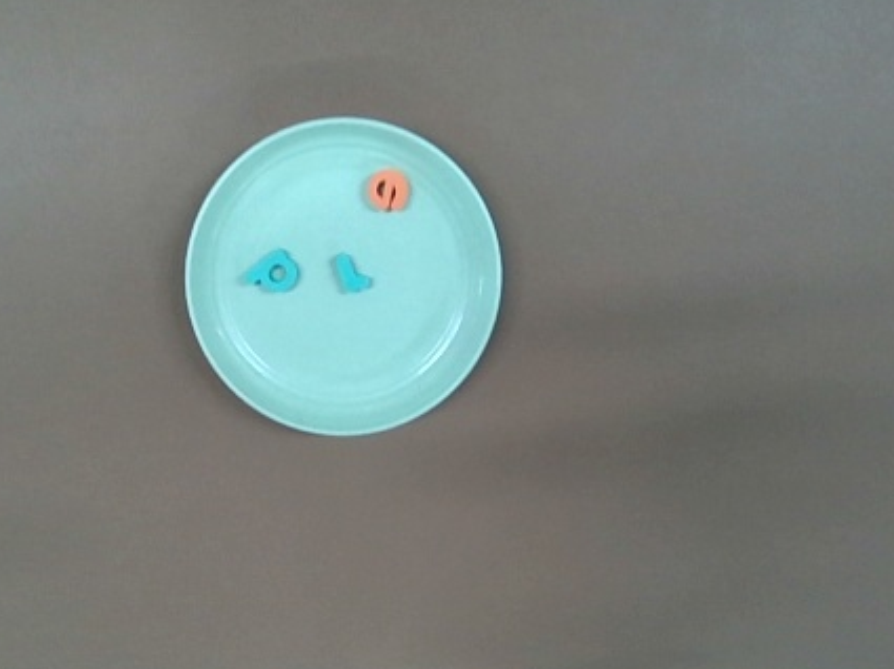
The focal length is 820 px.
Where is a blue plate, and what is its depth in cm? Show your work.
Pixel: (343, 314)
Endpoints: (232, 165), (455, 388)
Apparent size = √((455 − 232)² + (388 − 165)²) = 315 px
True size ≈ 19.8 cm
Distance from the camera = focal length × true size / apparent size = 820 × 19.8 / 315 = 51.5 cm
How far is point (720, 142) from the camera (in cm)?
51.6
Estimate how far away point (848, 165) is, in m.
0.521
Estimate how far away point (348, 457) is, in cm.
56.7
